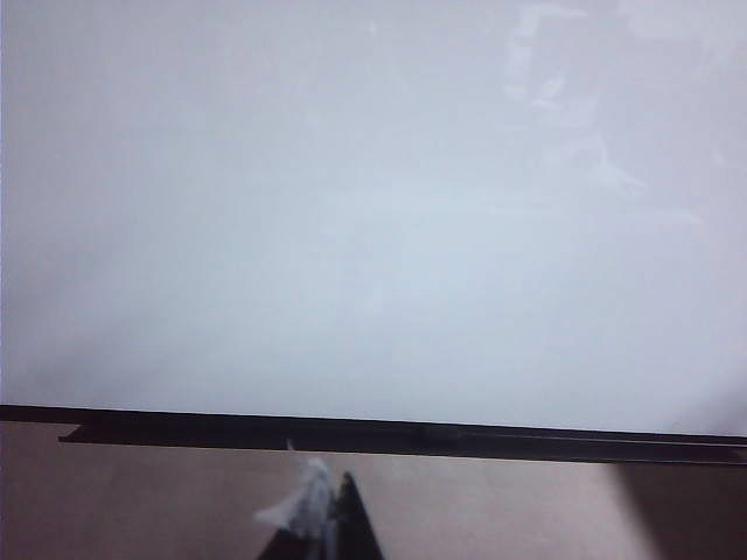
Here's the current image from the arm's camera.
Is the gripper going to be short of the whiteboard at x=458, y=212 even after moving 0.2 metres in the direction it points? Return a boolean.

true

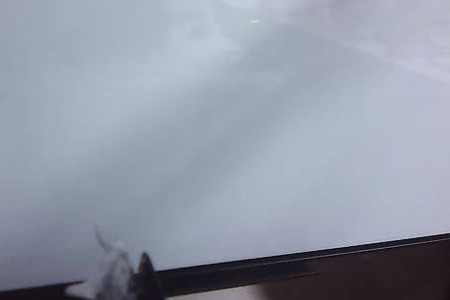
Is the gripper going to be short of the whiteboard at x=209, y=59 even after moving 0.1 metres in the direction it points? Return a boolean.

true

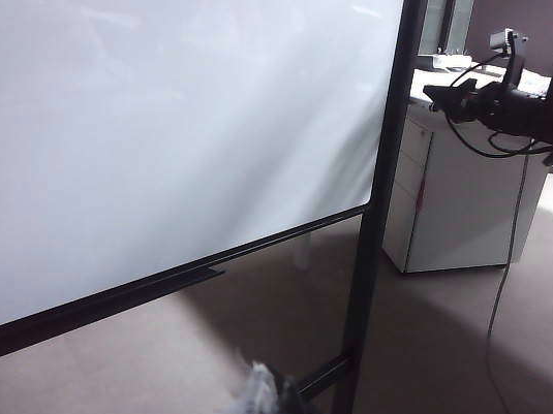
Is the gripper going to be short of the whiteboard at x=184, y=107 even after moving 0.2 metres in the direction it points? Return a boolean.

true

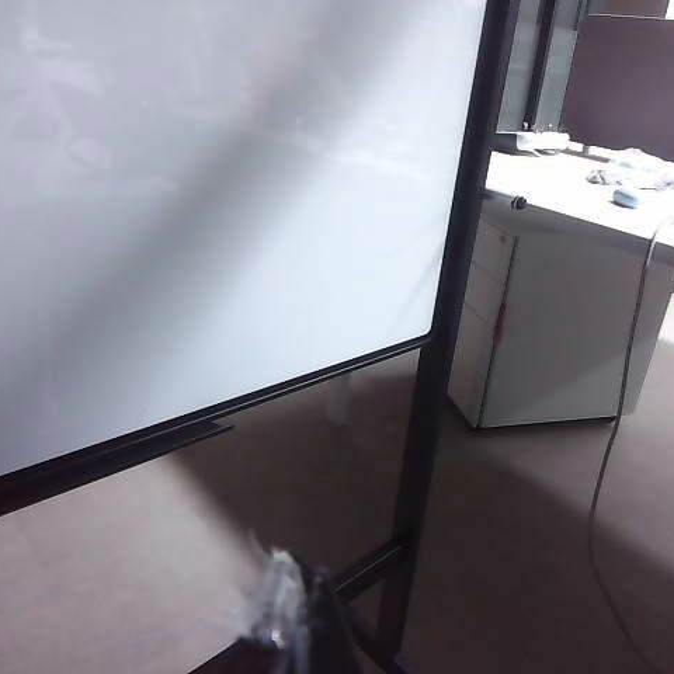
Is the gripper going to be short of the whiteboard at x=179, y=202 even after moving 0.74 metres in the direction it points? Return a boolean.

false

